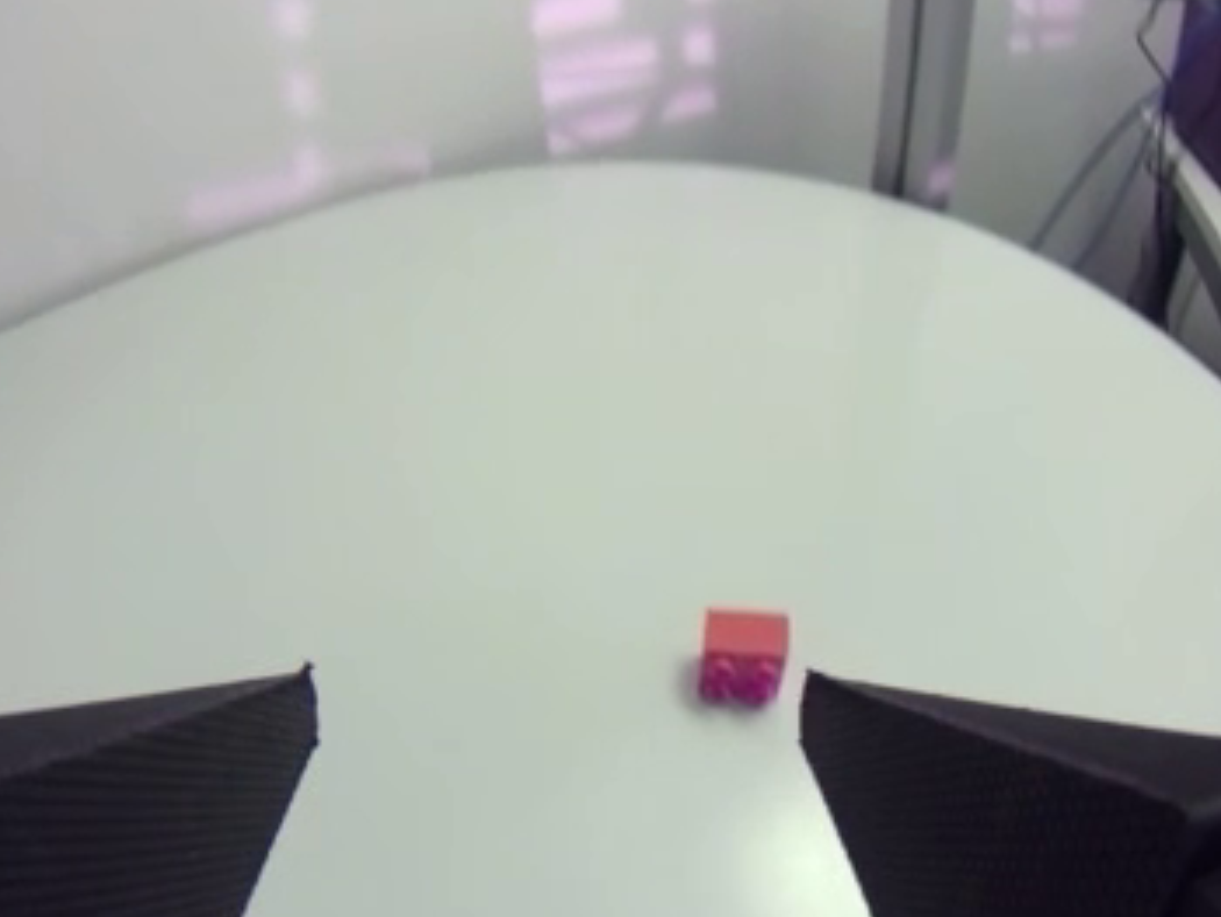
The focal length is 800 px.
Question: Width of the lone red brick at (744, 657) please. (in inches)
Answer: about 1.3 inches

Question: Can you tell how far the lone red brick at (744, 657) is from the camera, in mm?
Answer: about 275 millimeters

